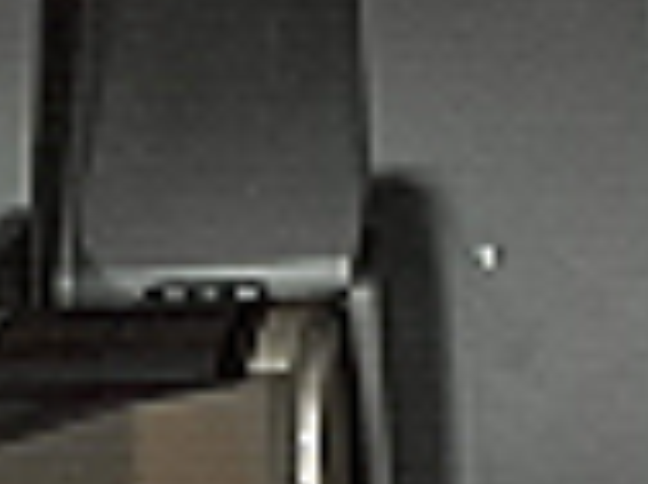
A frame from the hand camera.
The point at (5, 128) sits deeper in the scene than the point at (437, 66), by 0.076 meters.
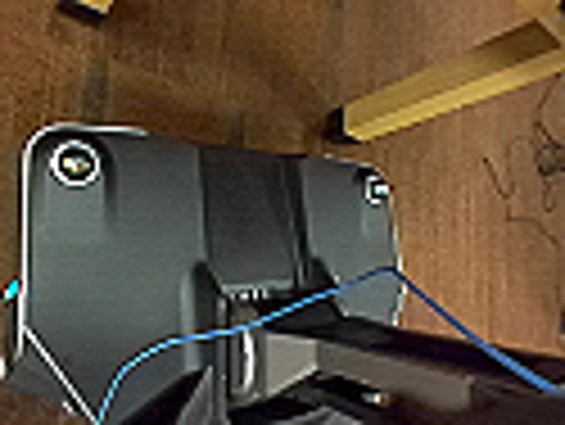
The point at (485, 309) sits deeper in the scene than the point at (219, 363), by 1.057 meters.
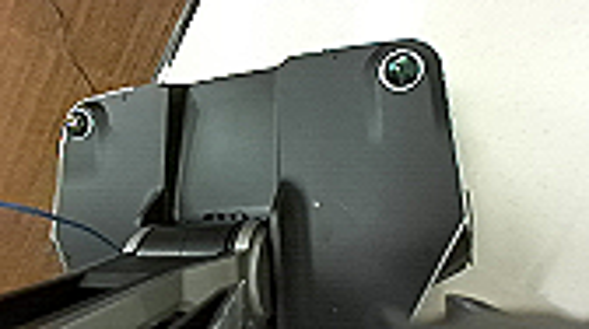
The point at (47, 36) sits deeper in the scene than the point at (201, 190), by 0.372 meters.
